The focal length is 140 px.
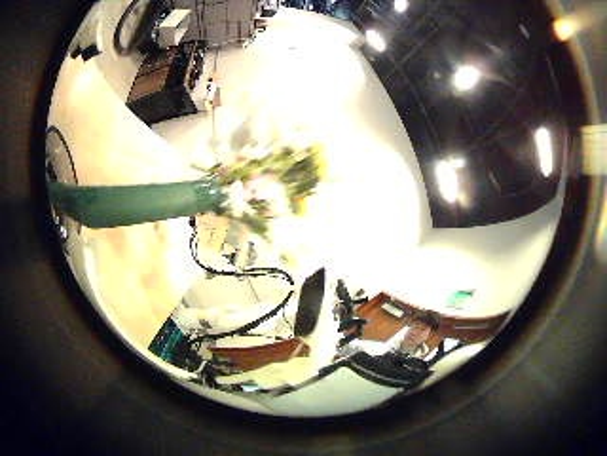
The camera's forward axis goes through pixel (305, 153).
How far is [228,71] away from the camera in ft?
5.114

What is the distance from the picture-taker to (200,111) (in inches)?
50.79

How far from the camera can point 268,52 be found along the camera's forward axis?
6.135 ft

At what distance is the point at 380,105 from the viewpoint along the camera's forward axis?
226.2 cm

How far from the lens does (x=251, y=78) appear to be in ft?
5.337

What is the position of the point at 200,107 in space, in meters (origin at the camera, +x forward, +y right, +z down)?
(1.237, -1.098, -0.490)

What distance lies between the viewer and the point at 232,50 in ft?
5.538

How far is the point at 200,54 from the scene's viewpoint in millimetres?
1157

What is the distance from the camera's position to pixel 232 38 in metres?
1.514

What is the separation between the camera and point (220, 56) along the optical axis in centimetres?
159.6

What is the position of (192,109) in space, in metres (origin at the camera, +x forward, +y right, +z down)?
(1.215, -1.186, -0.474)

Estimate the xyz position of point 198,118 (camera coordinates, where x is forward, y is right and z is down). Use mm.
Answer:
(1280, -1146, -381)
